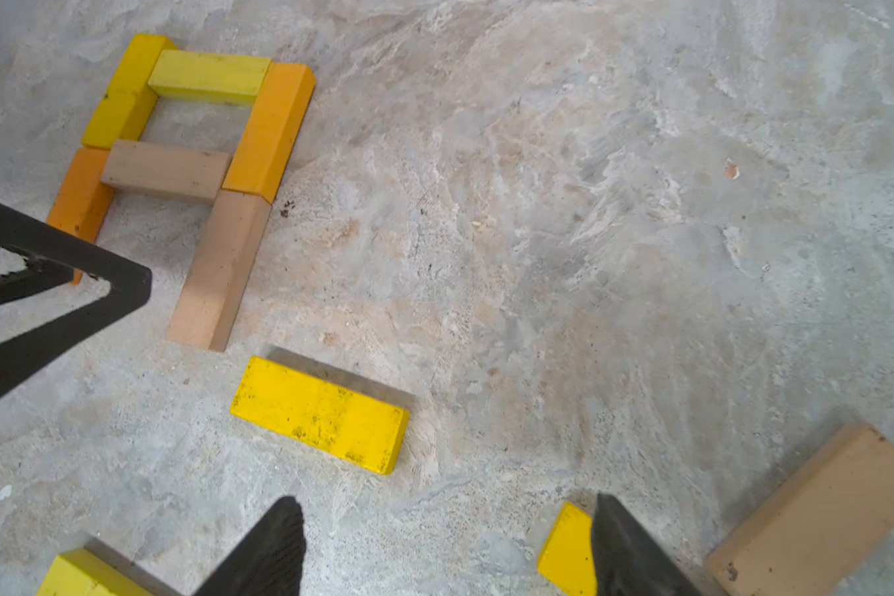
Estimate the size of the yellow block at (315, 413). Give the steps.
Real size ≈ 9.3 cm
Opposite edges: (240, 386), (400, 445)
Size in the image = √((400 - 240)² + (445 - 386)²) = 171 px
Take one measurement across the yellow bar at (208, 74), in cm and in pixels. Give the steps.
Real size ≈ 3.4 cm
Opposite edges: (206, 101), (210, 53)
Size in the image = √((210 - 206)² + (101 - 53)²) = 48 px
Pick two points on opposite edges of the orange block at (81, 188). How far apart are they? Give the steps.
Real size ≈ 3.6 cm
Opposite edges: (63, 181), (111, 201)
Size in the image = √((111 - 63)² + (201 - 181)²) = 52 px
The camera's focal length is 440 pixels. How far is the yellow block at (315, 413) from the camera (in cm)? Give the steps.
Depth = focal length · real size / size in the image = 440 · 9.3 / 171 = 23.9 cm
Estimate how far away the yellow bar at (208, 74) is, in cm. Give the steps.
Depth = focal length · real size / size in the image = 440 · 3.4 / 48 = 31.2 cm
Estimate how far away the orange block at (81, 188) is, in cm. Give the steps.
Depth = focal length · real size / size in the image = 440 · 3.6 / 52 = 30.5 cm
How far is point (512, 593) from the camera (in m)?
0.204
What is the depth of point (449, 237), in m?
0.264
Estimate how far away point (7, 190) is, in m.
0.333
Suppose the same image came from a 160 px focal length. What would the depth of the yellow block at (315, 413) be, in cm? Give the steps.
Depth = focal length · real size / size in the image = 160 · 9.3 / 171 = 8.7 cm
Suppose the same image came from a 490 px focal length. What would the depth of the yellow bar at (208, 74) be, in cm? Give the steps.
Depth = focal length · real size / size in the image = 490 · 3.4 / 48 = 34.7 cm
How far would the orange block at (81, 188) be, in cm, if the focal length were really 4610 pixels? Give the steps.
Depth = focal length · real size / size in the image = 4610 · 3.6 / 52 = 319.2 cm
